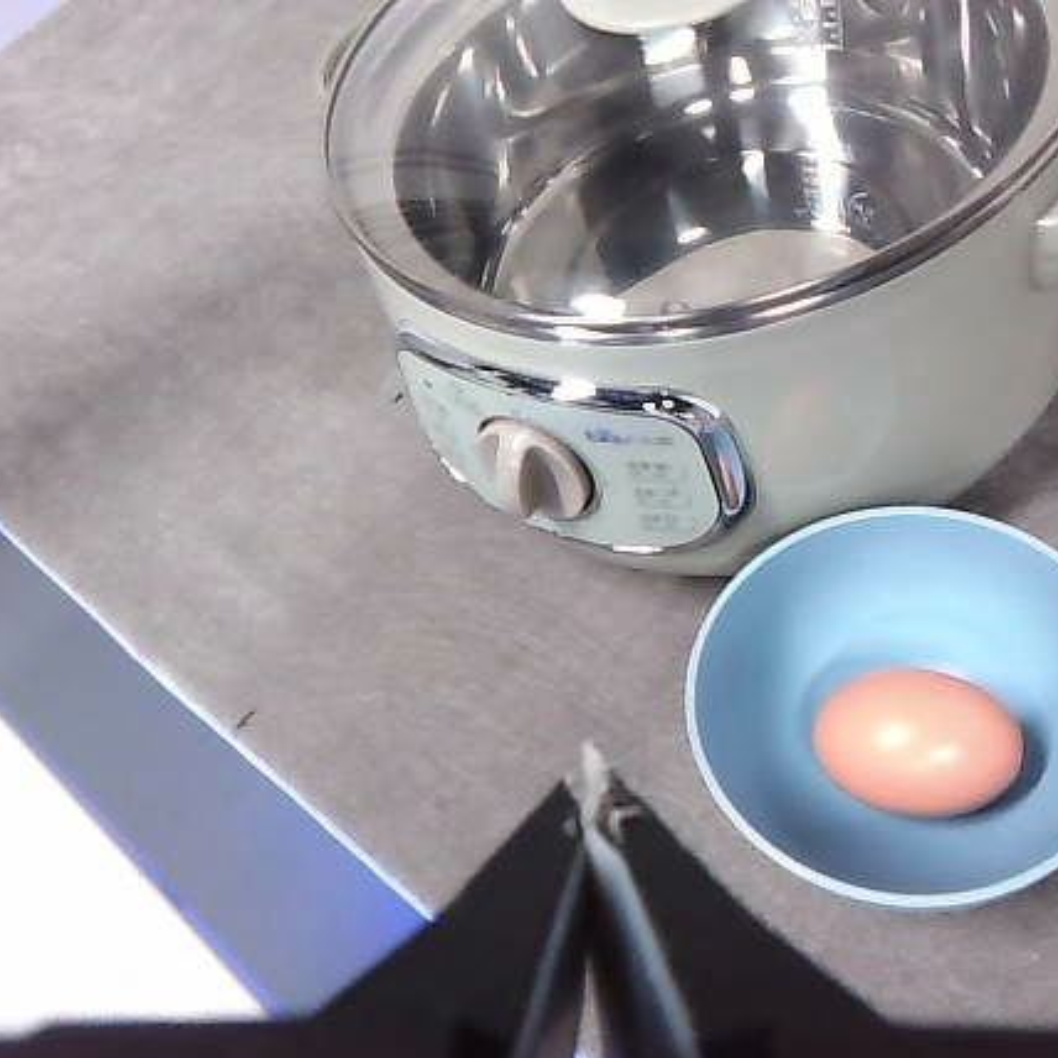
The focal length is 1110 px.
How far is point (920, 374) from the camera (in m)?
0.311
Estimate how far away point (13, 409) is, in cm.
54.5
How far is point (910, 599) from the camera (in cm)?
35.3
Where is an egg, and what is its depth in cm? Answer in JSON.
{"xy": [915, 737], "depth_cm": 32.0}
